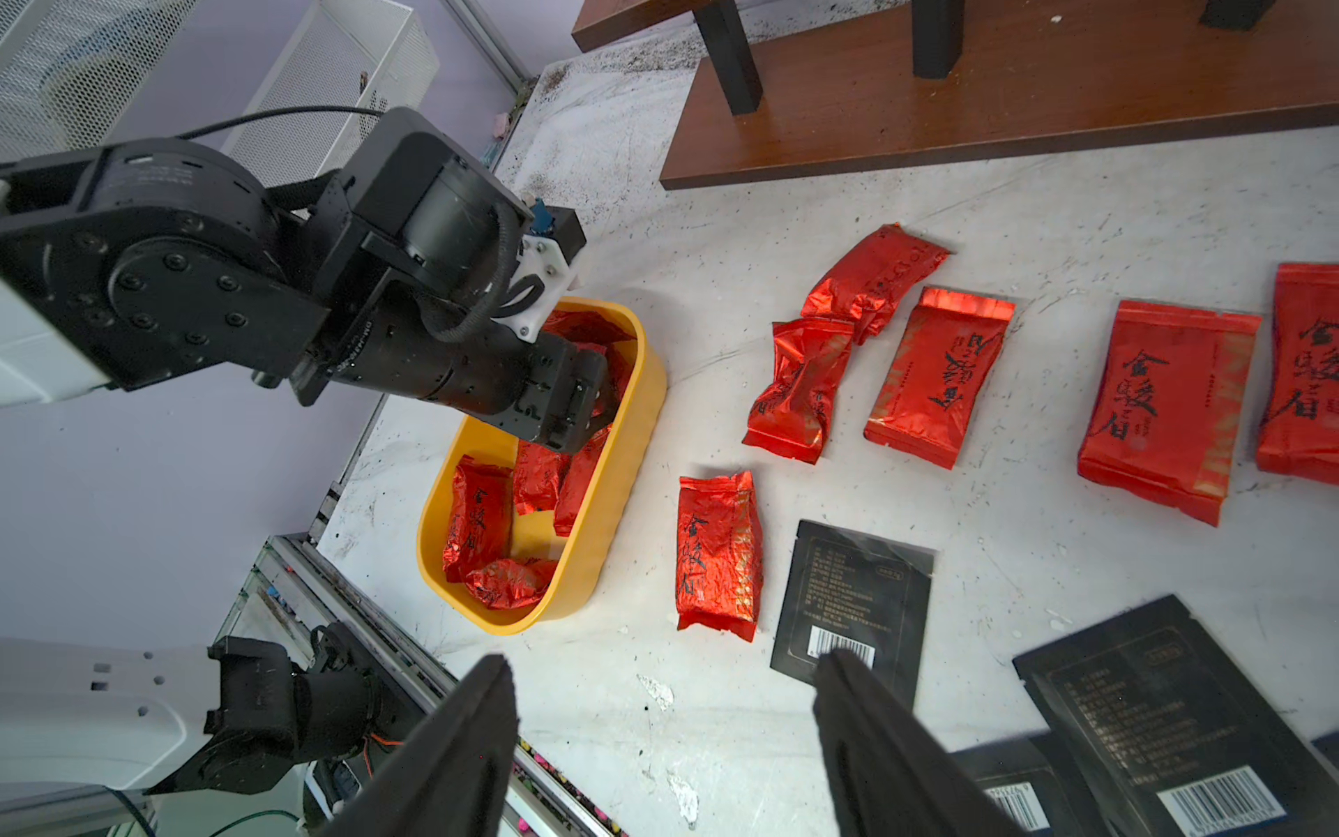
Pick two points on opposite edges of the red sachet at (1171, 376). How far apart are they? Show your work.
Real span ≈ 10.2 cm
Edge pixels: (1148, 499), (1185, 308)
Span in pixels = √((1185 − 1148)² + (499 − 308)²) = 195 px
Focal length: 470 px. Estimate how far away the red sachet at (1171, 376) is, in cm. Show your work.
Depth = focal length × real span / span in pixels = 470 × 10.2 / 195 = 24.6 cm
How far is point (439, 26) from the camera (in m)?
0.658
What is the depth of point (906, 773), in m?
0.065
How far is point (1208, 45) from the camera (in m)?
0.283
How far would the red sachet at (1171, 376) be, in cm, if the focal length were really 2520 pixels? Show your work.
Depth = focal length × real span / span in pixels = 2520 × 10.2 / 195 = 131.8 cm
